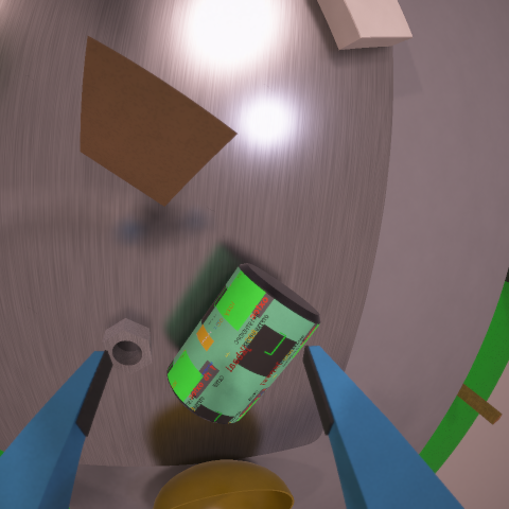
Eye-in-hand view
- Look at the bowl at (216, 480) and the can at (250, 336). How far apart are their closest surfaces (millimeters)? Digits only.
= 99
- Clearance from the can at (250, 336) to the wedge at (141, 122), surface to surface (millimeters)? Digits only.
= 67
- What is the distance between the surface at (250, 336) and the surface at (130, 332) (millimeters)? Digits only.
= 97
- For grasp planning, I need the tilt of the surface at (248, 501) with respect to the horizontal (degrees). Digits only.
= 52
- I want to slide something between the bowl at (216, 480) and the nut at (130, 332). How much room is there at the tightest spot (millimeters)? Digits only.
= 144
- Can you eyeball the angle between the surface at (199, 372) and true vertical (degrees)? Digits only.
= 40
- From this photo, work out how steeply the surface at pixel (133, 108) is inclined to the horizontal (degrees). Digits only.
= 64
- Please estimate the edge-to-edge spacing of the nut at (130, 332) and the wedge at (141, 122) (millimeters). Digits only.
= 98
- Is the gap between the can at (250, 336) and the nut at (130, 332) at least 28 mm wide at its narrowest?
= No.
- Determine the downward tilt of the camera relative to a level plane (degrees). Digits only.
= 66
